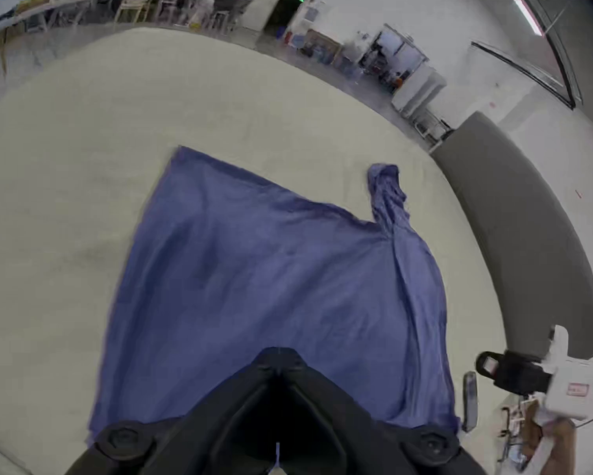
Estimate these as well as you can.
Which sits closer to the camera, the surface at <151, 162> or the surface at <228, 61>, in this frame? -> the surface at <151, 162>
From this vantage point, how far off is the surface at <254, 182>? -> 33 cm
Report the depth value at the surface at <230, 199>. -> 29 cm
The surface at <388, 245> is how far from the camera? -> 42 cm
From this vantage point, how far off is the surface at <283, 159>? -> 40 cm
The surface at <151, 162> to the surface at <228, 61>, how far? -> 63 cm
Distance of the surface at <407, 88> from the lens? -> 530 cm
